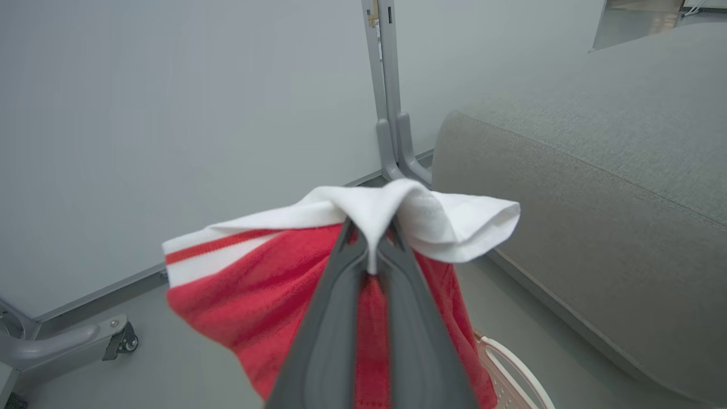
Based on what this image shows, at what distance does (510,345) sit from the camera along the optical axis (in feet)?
1.60

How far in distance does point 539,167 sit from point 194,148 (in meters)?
0.65

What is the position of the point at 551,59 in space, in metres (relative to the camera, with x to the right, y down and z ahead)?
(0.683, -0.494, 0.996)

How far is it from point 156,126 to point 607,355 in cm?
87.8

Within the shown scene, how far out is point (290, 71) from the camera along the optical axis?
60.8cm

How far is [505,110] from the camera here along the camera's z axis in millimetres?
468

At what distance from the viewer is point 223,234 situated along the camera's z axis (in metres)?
0.10

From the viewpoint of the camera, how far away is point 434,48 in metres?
0.75

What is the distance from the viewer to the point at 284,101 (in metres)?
0.63

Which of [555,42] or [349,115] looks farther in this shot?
[555,42]

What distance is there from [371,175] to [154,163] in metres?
0.54

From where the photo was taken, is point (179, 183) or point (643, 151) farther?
point (179, 183)

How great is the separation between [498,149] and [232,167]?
562 millimetres

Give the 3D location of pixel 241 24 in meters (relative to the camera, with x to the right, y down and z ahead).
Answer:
(-0.237, -0.329, 0.526)

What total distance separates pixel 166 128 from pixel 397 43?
0.56 meters

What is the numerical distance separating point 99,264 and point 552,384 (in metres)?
0.93

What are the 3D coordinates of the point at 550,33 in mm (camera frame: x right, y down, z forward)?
(641, -555, 933)

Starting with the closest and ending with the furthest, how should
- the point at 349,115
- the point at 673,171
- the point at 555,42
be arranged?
the point at 673,171, the point at 349,115, the point at 555,42

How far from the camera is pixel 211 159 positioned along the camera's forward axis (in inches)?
24.18

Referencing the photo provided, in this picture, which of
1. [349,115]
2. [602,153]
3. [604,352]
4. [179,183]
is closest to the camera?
[602,153]

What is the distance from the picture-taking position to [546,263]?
41.9 centimetres

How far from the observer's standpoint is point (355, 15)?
61.9 cm

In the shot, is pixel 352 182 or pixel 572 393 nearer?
pixel 572 393
